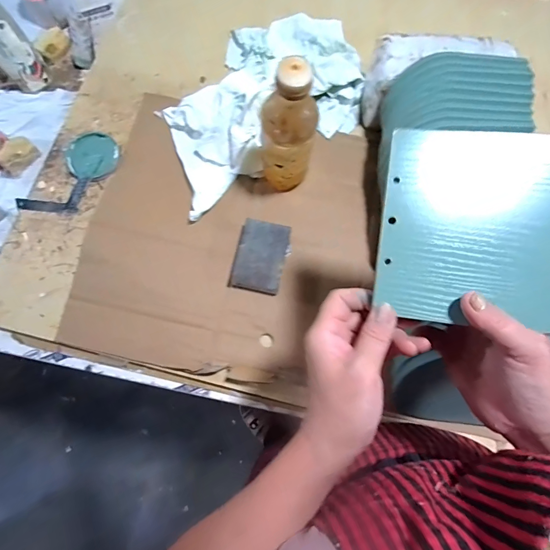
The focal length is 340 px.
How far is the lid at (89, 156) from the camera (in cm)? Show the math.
Edges: (65, 156), (120, 156)
True span ~ 8.9 cm
Apparent span = 120 - 65 = 55 px
Distance from the camera = focal length * true span / apparent span = 340 * 8.9 / 55 = 55.0 cm
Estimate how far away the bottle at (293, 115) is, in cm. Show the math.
Edges: (289, 56), (288, 190)
True span ~ 17.7 cm
Apparent span = sqrt((289 - 288)**2 + (190 - 56)**2) = 134 px
Distance from the camera = focal length * true span / apparent span = 340 * 17.7 / 134 = 44.9 cm
